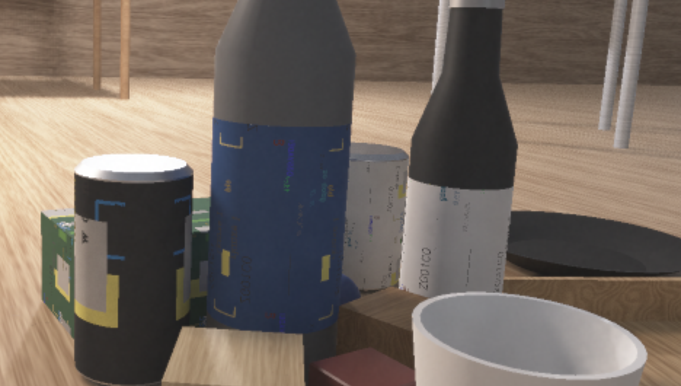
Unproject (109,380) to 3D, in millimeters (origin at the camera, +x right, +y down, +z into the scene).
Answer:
(-125, 102, 385)

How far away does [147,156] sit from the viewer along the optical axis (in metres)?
0.42

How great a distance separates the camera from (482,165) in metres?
0.41

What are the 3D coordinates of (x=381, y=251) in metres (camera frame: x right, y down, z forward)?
(0.031, 0.045, 0.575)

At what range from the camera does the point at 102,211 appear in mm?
367

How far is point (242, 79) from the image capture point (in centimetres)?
36.1

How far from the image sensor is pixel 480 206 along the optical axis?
0.42 metres

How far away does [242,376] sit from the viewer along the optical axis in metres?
0.30

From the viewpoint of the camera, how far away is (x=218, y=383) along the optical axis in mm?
288

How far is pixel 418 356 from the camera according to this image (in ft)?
0.91

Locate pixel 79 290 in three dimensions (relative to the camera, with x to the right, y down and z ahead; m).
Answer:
(-0.143, 0.054, 0.385)

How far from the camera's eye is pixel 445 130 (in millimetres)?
417
